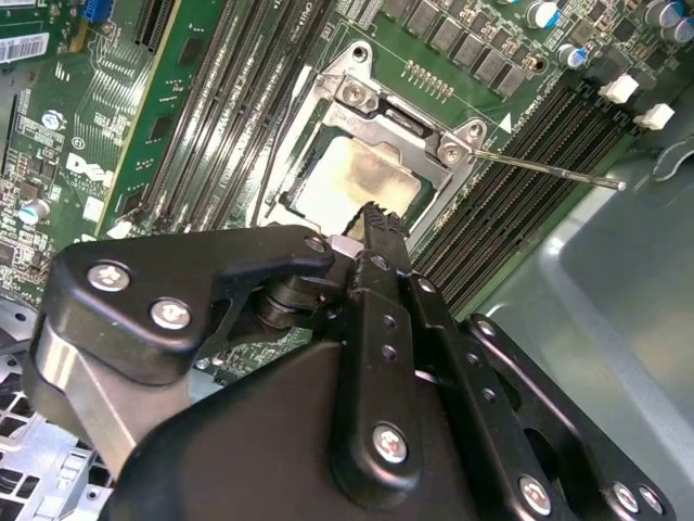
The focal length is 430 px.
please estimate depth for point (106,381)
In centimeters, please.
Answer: 6.5 cm
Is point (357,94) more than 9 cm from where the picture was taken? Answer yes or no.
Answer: yes
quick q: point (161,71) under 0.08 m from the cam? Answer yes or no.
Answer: no
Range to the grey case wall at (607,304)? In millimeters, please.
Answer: 165 mm
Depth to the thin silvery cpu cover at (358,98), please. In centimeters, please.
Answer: 16.4 cm
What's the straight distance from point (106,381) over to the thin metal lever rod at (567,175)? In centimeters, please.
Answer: 18.7 cm
